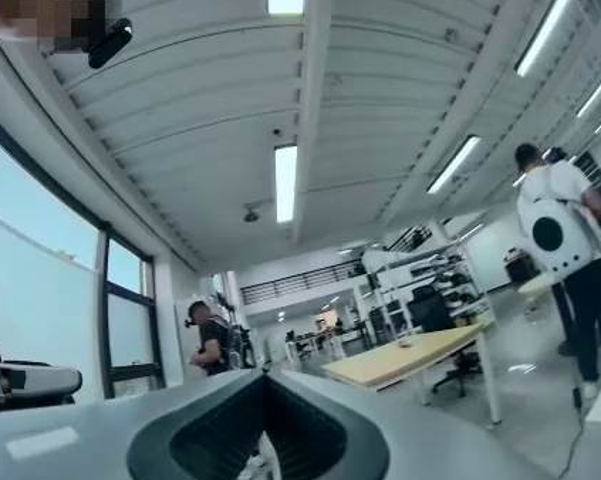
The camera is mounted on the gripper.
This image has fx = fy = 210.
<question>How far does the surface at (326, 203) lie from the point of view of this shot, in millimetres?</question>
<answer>3333 mm</answer>
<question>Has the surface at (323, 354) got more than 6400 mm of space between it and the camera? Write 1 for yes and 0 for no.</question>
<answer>0</answer>
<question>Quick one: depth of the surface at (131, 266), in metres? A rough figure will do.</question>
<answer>2.06 m</answer>
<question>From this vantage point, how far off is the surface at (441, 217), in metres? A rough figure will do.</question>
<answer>4.34 m</answer>
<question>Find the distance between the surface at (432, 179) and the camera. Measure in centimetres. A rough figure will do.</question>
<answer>338 cm</answer>
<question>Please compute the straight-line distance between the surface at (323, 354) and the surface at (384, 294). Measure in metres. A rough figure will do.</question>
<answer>1.73 m</answer>
